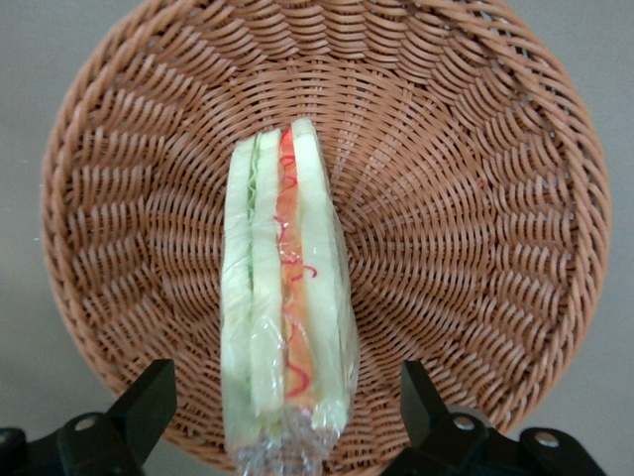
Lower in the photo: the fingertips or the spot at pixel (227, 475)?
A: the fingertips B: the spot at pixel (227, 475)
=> B
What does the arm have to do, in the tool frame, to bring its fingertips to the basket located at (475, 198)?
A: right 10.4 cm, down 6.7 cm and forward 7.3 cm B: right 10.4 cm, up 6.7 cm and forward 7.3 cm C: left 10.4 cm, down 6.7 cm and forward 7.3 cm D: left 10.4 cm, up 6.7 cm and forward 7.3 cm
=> B
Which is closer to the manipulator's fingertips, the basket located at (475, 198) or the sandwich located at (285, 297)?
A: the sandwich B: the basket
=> A
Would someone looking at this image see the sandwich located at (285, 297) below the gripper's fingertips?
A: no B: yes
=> A
